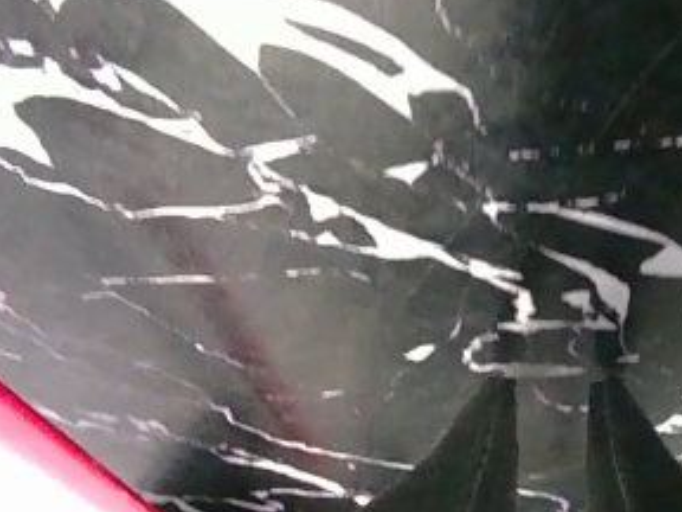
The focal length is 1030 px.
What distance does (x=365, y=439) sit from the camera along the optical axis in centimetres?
18.5

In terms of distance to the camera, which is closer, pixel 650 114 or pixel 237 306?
pixel 650 114

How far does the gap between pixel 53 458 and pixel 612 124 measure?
0.086m

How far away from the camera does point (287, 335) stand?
0.152 m

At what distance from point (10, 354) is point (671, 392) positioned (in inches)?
4.15

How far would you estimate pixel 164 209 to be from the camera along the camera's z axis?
0.413 feet

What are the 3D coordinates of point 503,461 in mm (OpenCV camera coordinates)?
(18, 23, 114)

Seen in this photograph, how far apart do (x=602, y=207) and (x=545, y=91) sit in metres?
0.020

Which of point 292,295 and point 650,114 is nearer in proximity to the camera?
point 650,114

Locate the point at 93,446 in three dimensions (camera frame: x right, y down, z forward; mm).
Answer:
(-48, 38, 219)

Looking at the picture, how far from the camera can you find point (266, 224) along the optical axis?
124 millimetres

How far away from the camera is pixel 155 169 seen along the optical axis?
11.8 centimetres

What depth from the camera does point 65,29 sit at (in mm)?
100

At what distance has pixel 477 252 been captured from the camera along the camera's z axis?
120 mm

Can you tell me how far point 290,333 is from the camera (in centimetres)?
15.0

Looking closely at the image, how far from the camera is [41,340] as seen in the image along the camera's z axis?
0.560ft

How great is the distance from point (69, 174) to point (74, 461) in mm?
43

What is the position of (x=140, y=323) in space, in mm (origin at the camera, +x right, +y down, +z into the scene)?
(-28, 10, 158)

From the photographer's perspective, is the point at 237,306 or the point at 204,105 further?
the point at 237,306

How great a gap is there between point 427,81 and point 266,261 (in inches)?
1.78

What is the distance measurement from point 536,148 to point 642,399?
63 millimetres
